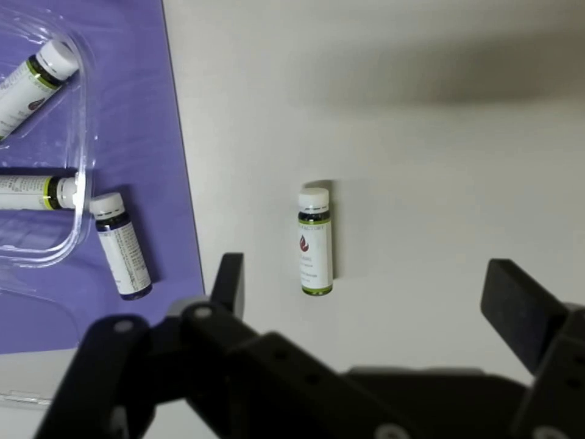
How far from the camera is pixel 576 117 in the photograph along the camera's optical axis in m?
0.321

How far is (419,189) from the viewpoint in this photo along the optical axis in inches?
13.11

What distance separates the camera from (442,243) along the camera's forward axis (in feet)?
1.138

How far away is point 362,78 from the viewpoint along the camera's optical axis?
0.308 metres

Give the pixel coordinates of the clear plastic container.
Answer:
(83, 134)

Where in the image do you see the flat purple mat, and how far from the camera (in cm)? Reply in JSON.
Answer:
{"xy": [140, 110], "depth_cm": 30.8}

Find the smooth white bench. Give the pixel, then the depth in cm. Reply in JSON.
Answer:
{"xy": [469, 201], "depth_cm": 33.7}

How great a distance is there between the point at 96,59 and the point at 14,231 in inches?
5.63

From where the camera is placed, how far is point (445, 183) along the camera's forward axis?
332 millimetres

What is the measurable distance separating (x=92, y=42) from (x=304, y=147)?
0.158 metres

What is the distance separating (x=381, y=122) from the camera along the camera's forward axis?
31.7 centimetres

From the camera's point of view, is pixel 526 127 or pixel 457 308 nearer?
pixel 526 127

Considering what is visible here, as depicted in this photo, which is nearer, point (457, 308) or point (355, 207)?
point (355, 207)

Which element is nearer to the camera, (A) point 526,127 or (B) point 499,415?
(B) point 499,415

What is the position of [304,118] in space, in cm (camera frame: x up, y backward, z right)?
(7.1, -31.4, 0.8)

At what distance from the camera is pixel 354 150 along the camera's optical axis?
0.322 meters

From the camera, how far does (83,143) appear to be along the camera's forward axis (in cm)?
31.3

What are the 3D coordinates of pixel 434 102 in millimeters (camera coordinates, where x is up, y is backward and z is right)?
(82, -314, 99)

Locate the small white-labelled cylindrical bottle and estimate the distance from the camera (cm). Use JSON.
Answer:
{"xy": [316, 244], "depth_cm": 32.0}

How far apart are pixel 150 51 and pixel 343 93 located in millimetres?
133

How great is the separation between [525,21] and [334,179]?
16.3 centimetres
